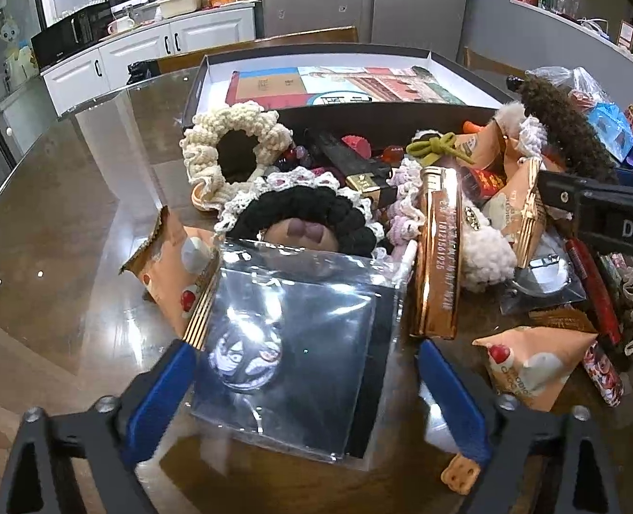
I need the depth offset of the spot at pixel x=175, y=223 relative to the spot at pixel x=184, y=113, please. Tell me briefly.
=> Just about -2.5 inches.
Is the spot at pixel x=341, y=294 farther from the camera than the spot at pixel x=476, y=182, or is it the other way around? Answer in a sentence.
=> The farther one is the spot at pixel x=476, y=182.
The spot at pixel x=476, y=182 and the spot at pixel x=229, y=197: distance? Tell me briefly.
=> Just about 5.2 inches.
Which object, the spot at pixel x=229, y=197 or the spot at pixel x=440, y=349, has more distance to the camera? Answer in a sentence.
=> I think the spot at pixel x=229, y=197.
